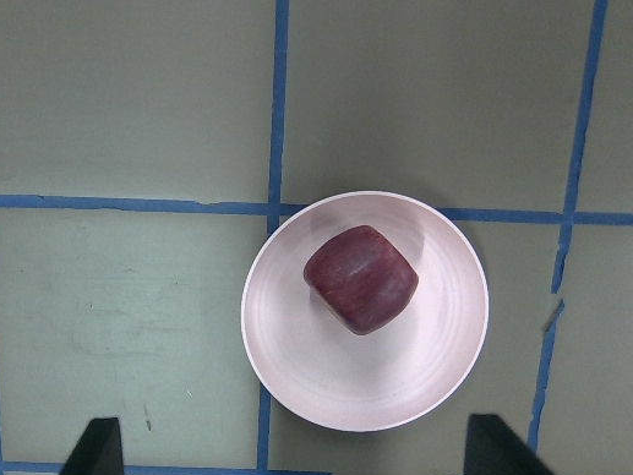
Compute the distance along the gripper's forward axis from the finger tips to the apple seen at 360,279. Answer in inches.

9.9

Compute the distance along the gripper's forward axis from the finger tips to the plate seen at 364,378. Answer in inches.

12.6

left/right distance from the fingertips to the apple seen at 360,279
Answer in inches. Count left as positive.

-2.4

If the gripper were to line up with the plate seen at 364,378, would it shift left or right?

right

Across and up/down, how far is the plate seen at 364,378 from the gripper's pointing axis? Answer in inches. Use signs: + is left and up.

-3.1, -4.1

